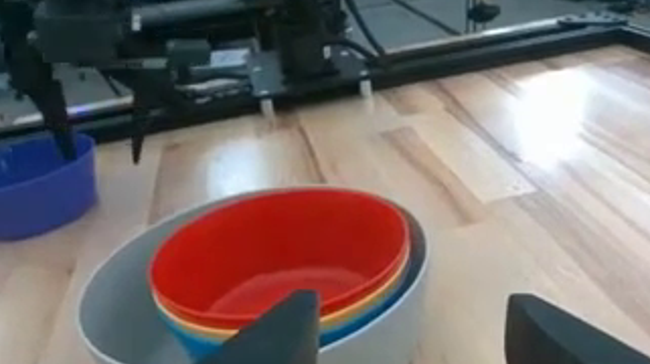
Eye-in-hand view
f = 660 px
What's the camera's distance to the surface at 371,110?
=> 69.9 cm from the camera.
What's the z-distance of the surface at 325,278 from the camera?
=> Approximately 33.4 cm.
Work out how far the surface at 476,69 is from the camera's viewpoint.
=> Estimated at 77.8 cm.
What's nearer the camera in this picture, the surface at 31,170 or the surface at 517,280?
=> The surface at 517,280.
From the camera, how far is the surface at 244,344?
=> It's roughly 8.3 cm from the lens.
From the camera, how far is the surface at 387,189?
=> 50.6 cm from the camera.
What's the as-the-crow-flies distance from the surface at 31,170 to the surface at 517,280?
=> About 44.4 cm, straight-line.
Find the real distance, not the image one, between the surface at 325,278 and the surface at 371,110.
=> Somewhere around 38.9 cm.
